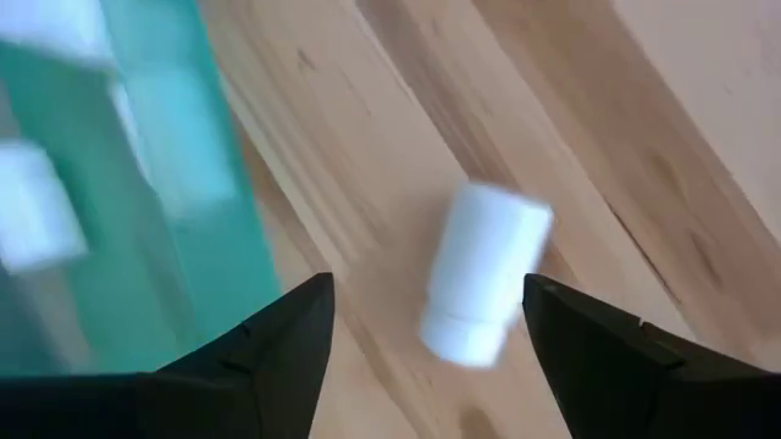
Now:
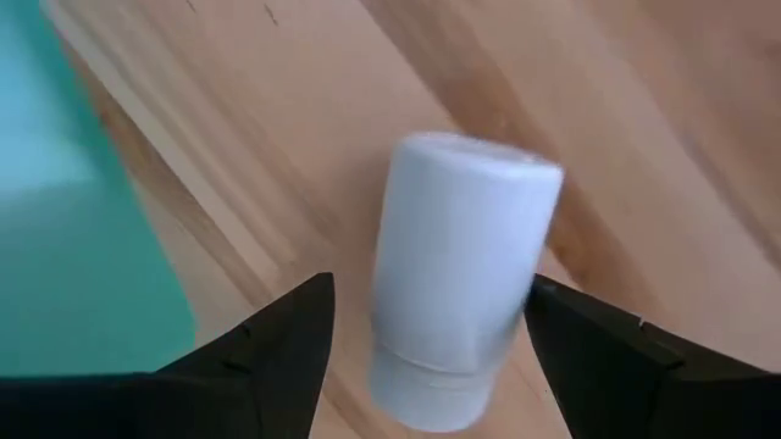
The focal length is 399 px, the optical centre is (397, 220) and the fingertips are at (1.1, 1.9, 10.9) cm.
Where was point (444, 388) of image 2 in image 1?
[470, 331]
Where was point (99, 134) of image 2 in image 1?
[241, 166]
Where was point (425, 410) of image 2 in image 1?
[454, 344]
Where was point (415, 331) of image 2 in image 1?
[457, 295]
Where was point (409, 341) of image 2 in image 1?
[451, 302]
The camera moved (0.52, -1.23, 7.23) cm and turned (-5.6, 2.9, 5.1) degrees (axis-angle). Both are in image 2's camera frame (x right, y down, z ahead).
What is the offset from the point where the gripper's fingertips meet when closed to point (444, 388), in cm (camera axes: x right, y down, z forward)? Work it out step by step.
Match in image 1: (470, 331)
Lens distortion: small
Corrected for the turn = (470, 331) rotated by (5.6, -2.9, -5.1) degrees = (456, 283)
Shift in y = 283 - 388 = -105 px
Pixels from centre = 283 - 220 = 63 px
Depth = (focal length * move down - pixels from centre * move ahead) / shift = (399 * (-1.23) - 63 * 7.23) / (-105) = (-490.77 - 455.49) / (-105) = -946.26 / (-105) = 9.0 cm
Right of the camera = (x - centre x) * depth / focal length = (444 - 397) * 9.0 / 399 = 1.1 cm
Down from the camera = (y - centre y) * depth / focal length = (388 - 220) * 9.0 / 399 = 3.8 cm
From the fingertips = (right, down, depth) - fingertips = (1.1, 3.8, 9.0) - (1.1, 1.9, 10.9) = (0.0, 1.9, -1.9) cm
Between the fingers? maybe
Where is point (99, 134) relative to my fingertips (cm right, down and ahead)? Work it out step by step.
Match in image 1: (241, 166)
Lens distortion: small
Corrected for the turn = (241, 166) rotated by (5.6, -2.9, -5.1) degrees = (208, 140)
Shift in x = 208 - 99 = 109 px
Pixels from centre = 208 - 397 = -189 px
Depth = (focal length * move right - pixels from centre * move ahead) / shift = (399 * 0.52 - (-189) * 7.23) / 109 = (207.48 - (-1366.47)) / 109 = 1573.95 / 109 = 14.4 cm
Right of the camera ~ -10.9 cm
Down from the camera ~ -3.2 cm
From the fingertips = (right, down, depth) - fingertips = (-10.9, -3.2, 14.4) - (1.1, 1.9, 10.9) = (-12.0, -5.1, 3.5) cm
Between the fingers? no
